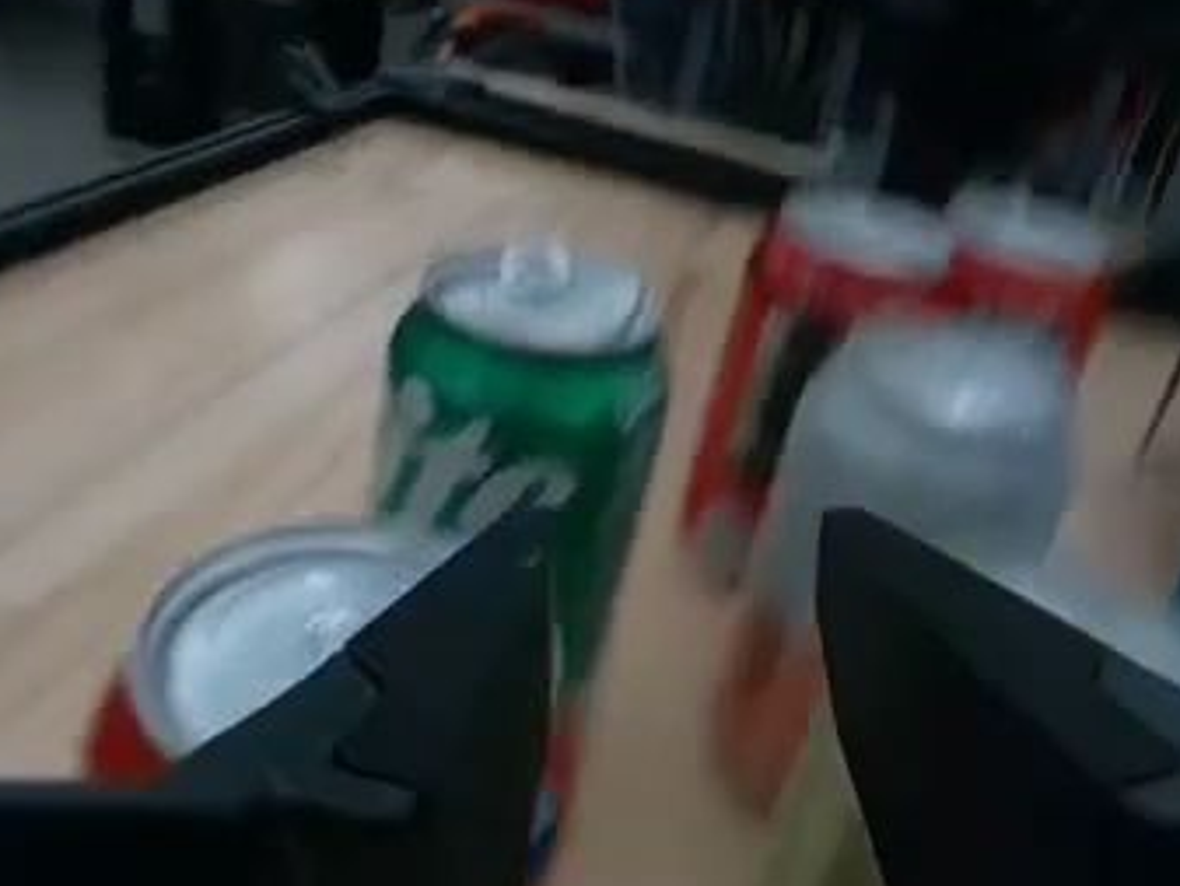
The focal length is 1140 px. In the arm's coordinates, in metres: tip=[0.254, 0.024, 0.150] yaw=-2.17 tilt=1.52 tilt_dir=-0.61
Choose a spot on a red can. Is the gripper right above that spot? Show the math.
Red can: pixel (253, 656)
Spot straight below the gripper: below the picture
Offset right in the picture ~ -0.046 m
Offset up in the picture ~ 0.028 m
Picture right, in the arm's axes = (cos(yaw), sin(yaw)) = (cos(-2.17), sin(-2.17)) = (-0.564, -0.826)
Picture up, in the arm's axes = (-sin(yaw), cos(yaw)) = (0.826, -0.564)
Move = offset right * picture right + offset up * picture up = -0.046 * (-0.564, -0.826) + 0.028 * (0.826, -0.564) = (0.049, 0.022) m
Goal = tip + move = (0.254, 0.024) + (0.049, 0.022) = (0.303, 0.046) m
Length of the move = sqrt(0.049**2 + 0.022**2) = 0.054 m
Lined up (within 0.02 m)? 0.054 >= 0.02, so no
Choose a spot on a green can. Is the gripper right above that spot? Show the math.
Green can: pixel (526, 428)
Spot straight below the gripper: below the picture
Offset right in the picture ~ -0.013 m
Offset up in the picture ~ 0.124 m
Picture right, in the arm's axes = (cos(yaw), sin(yaw)) = (cos(-2.17), sin(-2.17)) = (-0.564, -0.826)
Picture up, in the arm's axes = (-sin(yaw), cos(yaw)) = (0.826, -0.564)
Move = offset right * picture right + offset up * picture up = -0.013 * (-0.564, -0.826) + 0.124 * (0.826, -0.564) = (0.110, -0.059) m
Goal = tip + move = (0.254, 0.024) + (0.110, -0.059) = (0.364, -0.035) m
Length of the move = sqrt(0.110**2 + (-0.059)**2) = 0.125 m
Lined up (within 0.02 m)? 0.125 >= 0.02, so no
